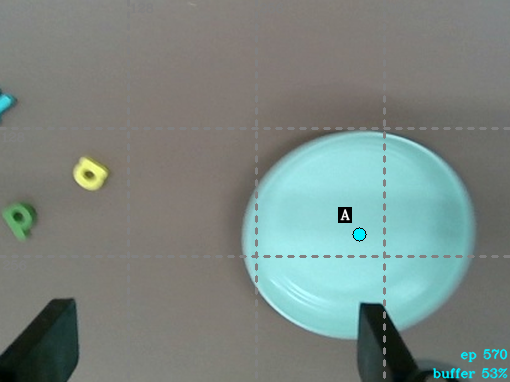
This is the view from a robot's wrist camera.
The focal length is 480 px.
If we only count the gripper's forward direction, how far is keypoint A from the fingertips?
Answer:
Roughly 26.8 centimeters
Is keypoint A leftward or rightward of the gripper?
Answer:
Right
